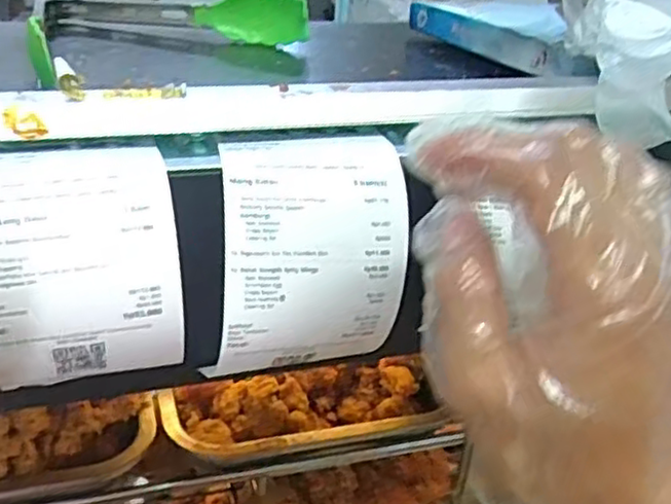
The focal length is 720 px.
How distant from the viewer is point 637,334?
0.640 feet

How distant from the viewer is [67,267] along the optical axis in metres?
0.27

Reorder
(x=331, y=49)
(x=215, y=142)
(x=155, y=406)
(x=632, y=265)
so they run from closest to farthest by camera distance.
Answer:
1. (x=632, y=265)
2. (x=215, y=142)
3. (x=155, y=406)
4. (x=331, y=49)

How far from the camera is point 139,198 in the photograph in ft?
0.92

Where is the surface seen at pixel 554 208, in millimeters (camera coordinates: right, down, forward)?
(60, -12, 200)

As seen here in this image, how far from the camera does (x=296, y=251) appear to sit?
0.30 meters

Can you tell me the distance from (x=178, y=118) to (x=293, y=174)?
5.8 cm

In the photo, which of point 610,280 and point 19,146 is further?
point 19,146

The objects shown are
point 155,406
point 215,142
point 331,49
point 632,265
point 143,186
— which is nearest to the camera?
point 632,265

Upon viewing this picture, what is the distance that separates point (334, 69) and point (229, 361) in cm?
38.3

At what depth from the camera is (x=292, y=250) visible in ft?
0.97

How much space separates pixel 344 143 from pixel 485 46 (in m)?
0.20

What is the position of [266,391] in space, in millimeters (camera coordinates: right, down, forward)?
(-48, 97, 500)

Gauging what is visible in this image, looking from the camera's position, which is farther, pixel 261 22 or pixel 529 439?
pixel 261 22

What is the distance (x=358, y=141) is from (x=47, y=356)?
0.520 ft

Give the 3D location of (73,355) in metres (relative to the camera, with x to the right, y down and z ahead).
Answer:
(-0.106, 0.042, 0.289)

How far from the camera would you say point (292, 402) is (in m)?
0.51

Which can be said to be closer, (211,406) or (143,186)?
(143,186)

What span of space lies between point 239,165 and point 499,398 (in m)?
0.15

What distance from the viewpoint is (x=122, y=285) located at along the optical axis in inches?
11.00

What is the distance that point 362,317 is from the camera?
0.31m

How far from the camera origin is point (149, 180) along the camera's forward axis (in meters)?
0.28
